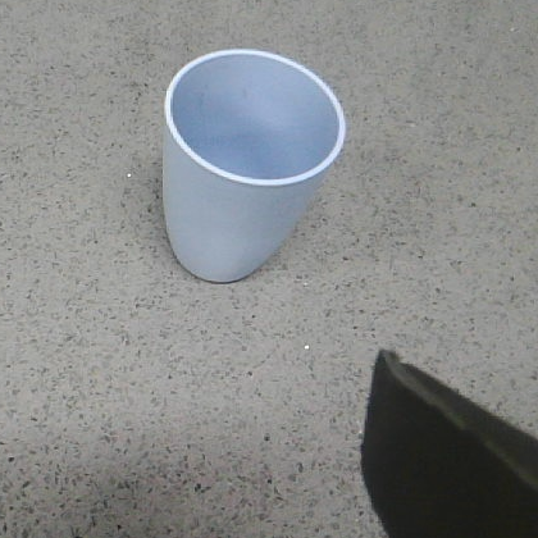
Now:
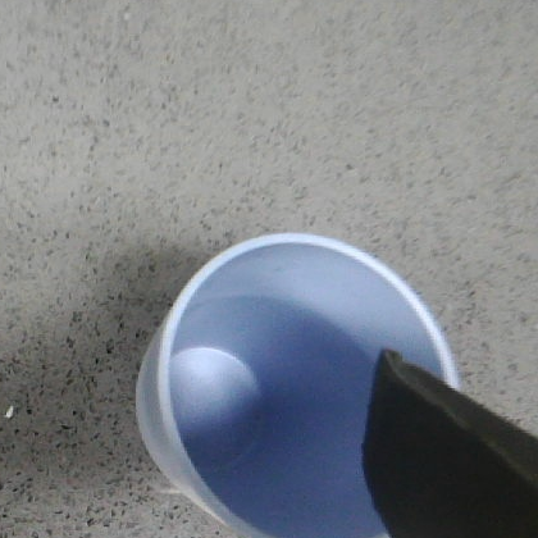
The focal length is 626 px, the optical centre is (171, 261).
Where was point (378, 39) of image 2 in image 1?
[337, 35]
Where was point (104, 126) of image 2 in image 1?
[144, 87]
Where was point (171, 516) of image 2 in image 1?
[195, 307]
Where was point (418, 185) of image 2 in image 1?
[372, 117]
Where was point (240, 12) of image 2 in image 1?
[236, 24]
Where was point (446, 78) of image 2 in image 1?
[390, 56]
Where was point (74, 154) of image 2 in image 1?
[124, 102]
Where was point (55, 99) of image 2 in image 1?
[112, 74]
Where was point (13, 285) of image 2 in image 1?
[85, 172]
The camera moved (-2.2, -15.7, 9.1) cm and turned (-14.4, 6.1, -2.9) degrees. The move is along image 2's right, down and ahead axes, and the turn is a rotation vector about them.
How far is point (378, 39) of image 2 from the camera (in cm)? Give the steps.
Match in image 1: (337, 35)
Lens distortion: small
Corrected for the turn = (337, 35) rotated by (14.4, -6.1, 2.9) degrees = (301, -148)
Disparity in y = -148 − 39 = -187 px
Pixels from centre = -148 − 261 = -409 px
Depth = (focal length × move down − pixels from centre × move ahead) / disparity = (626 × (-15.7) − (-409) × 9.1) / (-187) = (-9828.2 − (-3721.9)) / (-187) = -6106.3 / (-187) = 32.7 cm
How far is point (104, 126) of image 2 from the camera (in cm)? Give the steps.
Match in image 1: (144, 87)
Lens distortion: small
Corrected for the turn = (144, 87) rotated by (14.4, -6.1, 2.9) degrees = (84, -106)
Disparity in y = -106 − 126 = -232 px
Pixels from centre = -106 − 261 = -367 px
Depth = (focal length × move down − pixels from centre × move ahead) / disparity = (626 × (-15.7) − (-367) × 9.1) / (-232) = (-9828.2 − (-3339.7)) / (-232) = -6488.5 / (-232) = 28.0 cm
